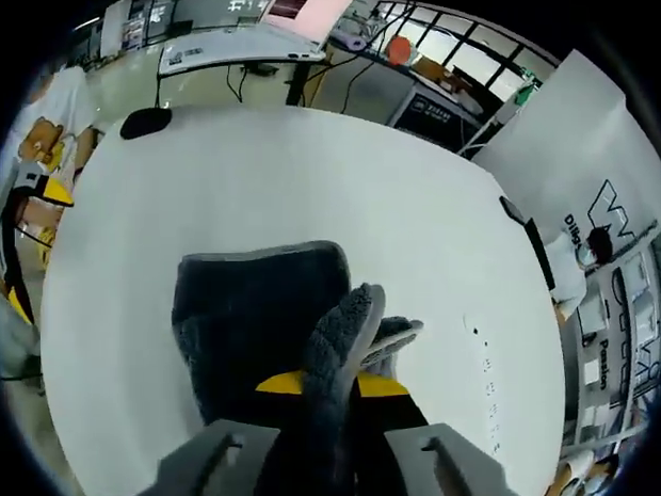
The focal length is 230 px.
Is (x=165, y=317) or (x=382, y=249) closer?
(x=165, y=317)

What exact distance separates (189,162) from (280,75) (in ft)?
8.392

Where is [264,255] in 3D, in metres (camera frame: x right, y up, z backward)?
(-0.063, -0.007, -0.210)

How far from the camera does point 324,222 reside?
26.2 centimetres

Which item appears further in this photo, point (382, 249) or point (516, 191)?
point (516, 191)

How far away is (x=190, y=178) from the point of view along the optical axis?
23.0 centimetres

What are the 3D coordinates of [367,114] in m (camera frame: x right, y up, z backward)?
(0.308, 1.146, -1.655)

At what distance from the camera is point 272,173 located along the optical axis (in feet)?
0.900

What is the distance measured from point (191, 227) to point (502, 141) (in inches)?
103.05

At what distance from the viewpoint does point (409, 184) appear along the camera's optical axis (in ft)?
1.223

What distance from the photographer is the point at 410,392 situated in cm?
19.3

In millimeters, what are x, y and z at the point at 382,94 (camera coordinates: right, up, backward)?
(409, 1253, -1469)

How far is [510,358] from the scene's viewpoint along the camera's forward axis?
0.885ft

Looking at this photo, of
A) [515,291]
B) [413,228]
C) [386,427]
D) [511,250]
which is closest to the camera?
[386,427]

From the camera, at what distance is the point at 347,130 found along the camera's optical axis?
0.397m

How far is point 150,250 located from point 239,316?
0.121 meters

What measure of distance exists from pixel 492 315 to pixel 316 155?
1.281ft

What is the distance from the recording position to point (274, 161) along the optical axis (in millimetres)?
286

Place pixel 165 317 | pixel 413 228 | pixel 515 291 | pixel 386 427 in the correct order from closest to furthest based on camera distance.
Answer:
1. pixel 386 427
2. pixel 165 317
3. pixel 413 228
4. pixel 515 291

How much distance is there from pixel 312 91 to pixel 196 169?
1.609 m

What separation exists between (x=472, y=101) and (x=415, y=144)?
6.726 ft

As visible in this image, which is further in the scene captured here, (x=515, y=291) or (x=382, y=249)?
(x=515, y=291)

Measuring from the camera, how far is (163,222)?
7.57 inches
